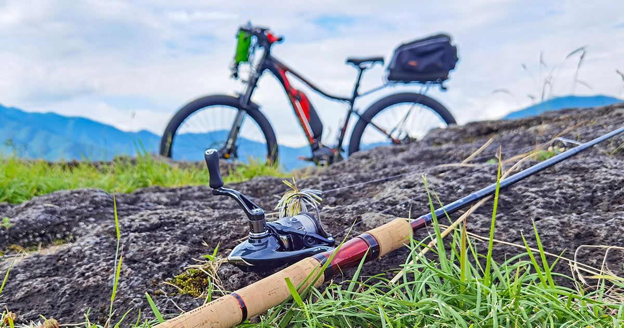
farther from viewpoint the suspension fork at (241, 113) vs pixel (300, 242) - the suspension fork at (241, 113)
pixel (551, 245)/the bicycle frame at (298, 100) farther from lens - the bicycle frame at (298, 100)
pixel (387, 239) depth from viewpoint - 4.0 feet
direct distance the bicycle frame at (298, 100)–the suspension fork at (241, 113) - 1.1 feet
sensor-to-pixel (90, 255) distance - 4.4 feet
pixel (551, 245) → pixel (90, 255) length - 3.6 feet
point-to-point distance pixel (300, 242)–pixel (387, 239) - 0.7 feet
